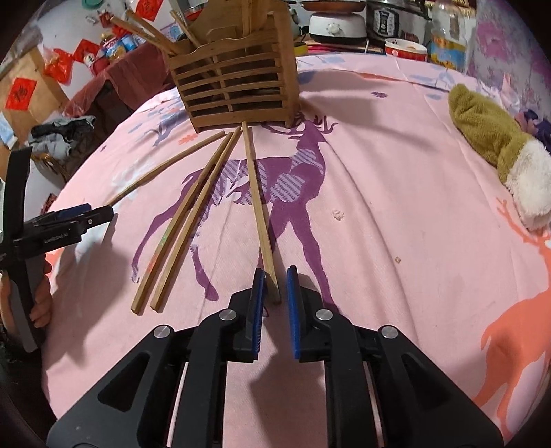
How far into the scene is the surface at [272, 282], counting from the camera?
Answer:
The camera is 12.0 centimetres from the surface at [272, 282].
How far into the scene is the surface at [257, 205], counting from the camera?
Answer:
The camera is 15.7 centimetres from the surface at [257, 205].
How far into the scene is the surface at [294, 89], counting from the camera?
Answer:
The camera is 22.3 centimetres from the surface at [294, 89].
How far into the scene is the surface at [288, 256], counting from the camera?
Answer:
The camera is 13.1 centimetres from the surface at [288, 256].
How far into the scene is the surface at [160, 365], counting from the camera?
Answer:
The camera is 4.9 centimetres from the surface at [160, 365].
How far into the scene is the surface at [161, 166], counting from the camera?
Answer:
The camera is 22.6 centimetres from the surface at [161, 166].
Camera distance of the surface at [197, 206]?
Answer:
The depth is 16.9 centimetres.
